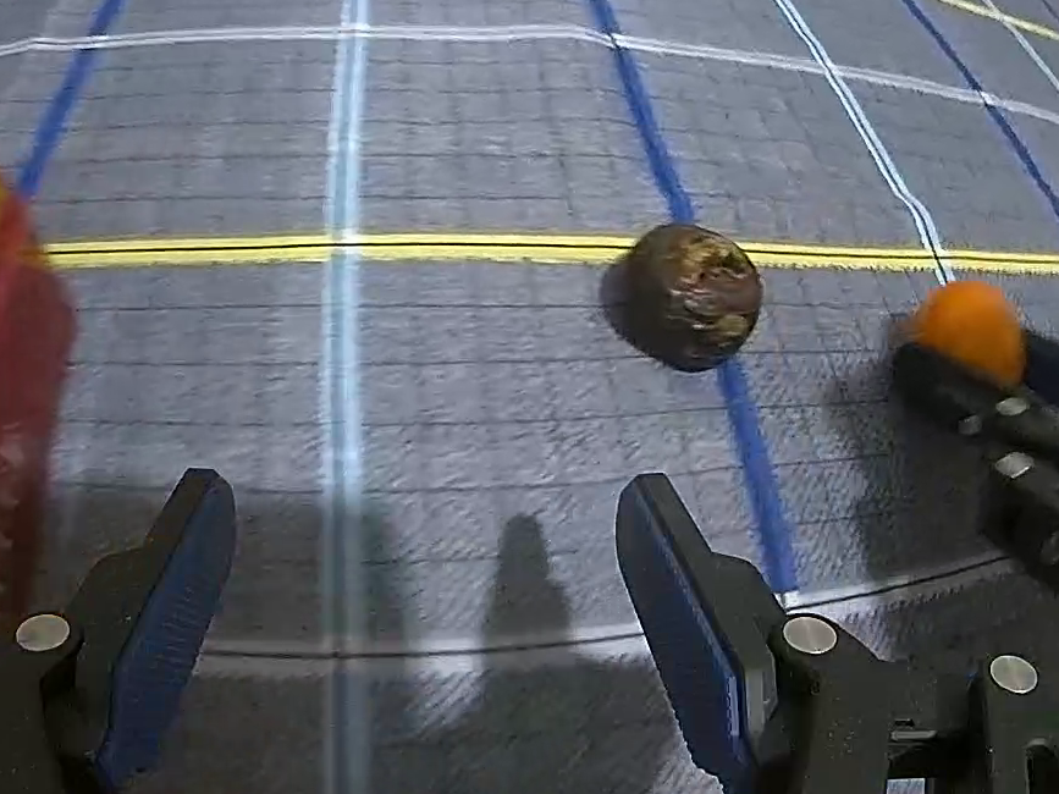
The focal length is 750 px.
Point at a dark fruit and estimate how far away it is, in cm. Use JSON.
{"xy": [687, 295], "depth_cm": 17.7}
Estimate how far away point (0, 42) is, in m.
0.266
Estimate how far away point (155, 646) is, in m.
0.077
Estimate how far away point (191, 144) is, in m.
0.232
